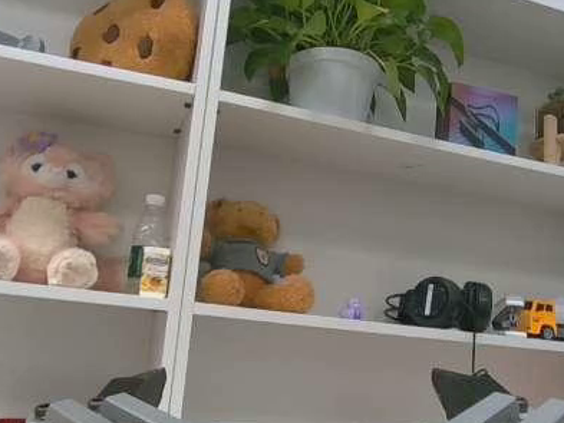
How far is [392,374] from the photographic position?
3.925ft

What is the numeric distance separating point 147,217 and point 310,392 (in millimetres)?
497

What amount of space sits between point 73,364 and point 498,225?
3.230 feet

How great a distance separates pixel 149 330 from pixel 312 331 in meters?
0.33

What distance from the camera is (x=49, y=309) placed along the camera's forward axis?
1.00 meters

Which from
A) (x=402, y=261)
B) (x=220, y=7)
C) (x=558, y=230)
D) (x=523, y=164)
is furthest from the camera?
(x=558, y=230)

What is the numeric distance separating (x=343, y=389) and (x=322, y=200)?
403 mm

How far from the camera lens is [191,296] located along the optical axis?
2.796 feet

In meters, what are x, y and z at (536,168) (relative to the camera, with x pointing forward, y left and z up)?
(1.102, -0.492, 0.083)

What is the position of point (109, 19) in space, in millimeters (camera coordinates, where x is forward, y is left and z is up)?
(1020, 308, 342)

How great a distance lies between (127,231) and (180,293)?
27.3 centimetres

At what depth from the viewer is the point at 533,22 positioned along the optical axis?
1.22 metres

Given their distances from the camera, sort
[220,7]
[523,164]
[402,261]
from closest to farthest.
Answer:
[220,7] < [523,164] < [402,261]

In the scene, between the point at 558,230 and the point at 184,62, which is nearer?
the point at 184,62

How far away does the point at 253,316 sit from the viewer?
34.39 inches

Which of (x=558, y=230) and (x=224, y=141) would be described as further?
(x=558, y=230)

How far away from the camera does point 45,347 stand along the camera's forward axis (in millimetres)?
990

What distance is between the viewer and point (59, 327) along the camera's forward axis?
100.3 centimetres

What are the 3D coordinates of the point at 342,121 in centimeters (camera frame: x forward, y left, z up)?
(98.4, -10.3, 15.5)

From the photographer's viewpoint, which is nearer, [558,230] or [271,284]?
[271,284]

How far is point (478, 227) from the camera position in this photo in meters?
1.32

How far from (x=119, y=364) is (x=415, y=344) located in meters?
0.63

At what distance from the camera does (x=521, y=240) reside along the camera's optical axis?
1351mm
